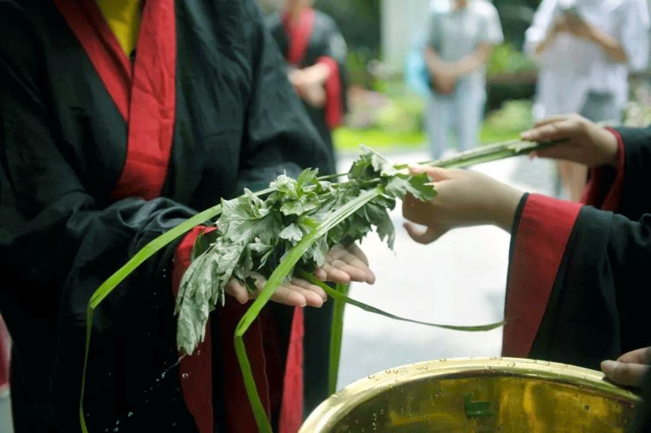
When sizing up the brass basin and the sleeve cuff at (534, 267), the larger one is the brass basin.
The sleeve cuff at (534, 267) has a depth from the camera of 1.5 m.
